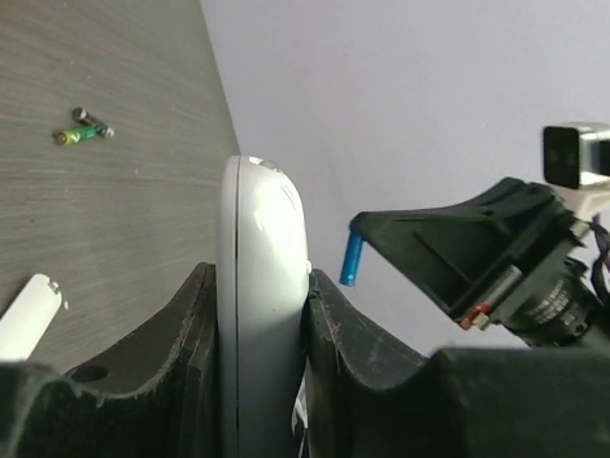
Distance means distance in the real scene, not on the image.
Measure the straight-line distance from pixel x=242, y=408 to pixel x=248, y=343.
1.3 centimeters
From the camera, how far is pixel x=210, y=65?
80.0 centimeters
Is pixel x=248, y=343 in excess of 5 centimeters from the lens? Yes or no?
Yes
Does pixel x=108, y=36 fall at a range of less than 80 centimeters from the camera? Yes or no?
Yes
